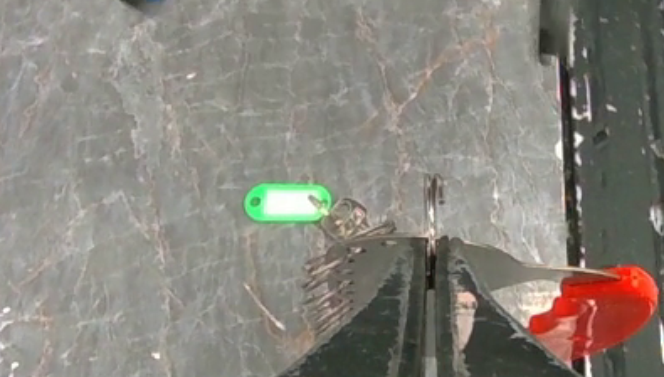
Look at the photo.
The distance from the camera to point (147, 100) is 18.0 inches.
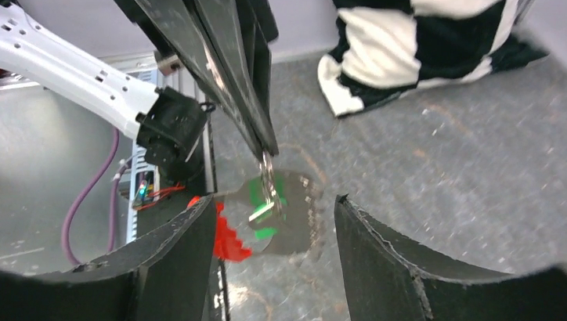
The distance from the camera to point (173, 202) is 19.7 inches.
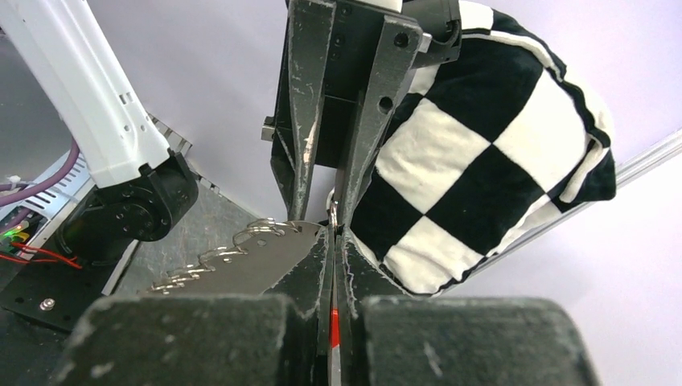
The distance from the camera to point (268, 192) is 29.0 inches.
